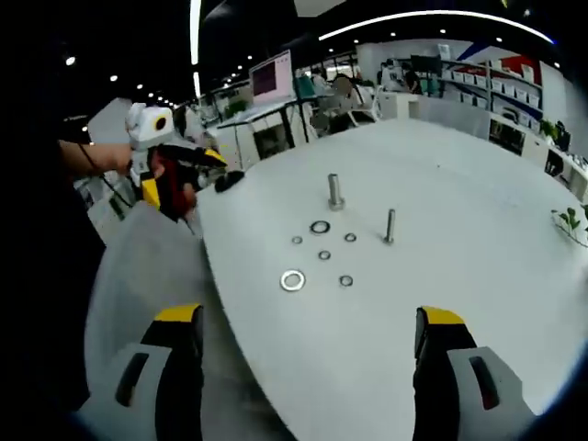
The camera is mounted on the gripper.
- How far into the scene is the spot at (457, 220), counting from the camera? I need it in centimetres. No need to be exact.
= 26
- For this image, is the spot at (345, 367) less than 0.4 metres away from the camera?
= yes
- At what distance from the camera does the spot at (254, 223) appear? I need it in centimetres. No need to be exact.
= 36
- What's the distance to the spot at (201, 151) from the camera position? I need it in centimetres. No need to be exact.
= 32
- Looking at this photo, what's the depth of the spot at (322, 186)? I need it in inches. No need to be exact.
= 16
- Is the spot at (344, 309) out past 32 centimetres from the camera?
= no
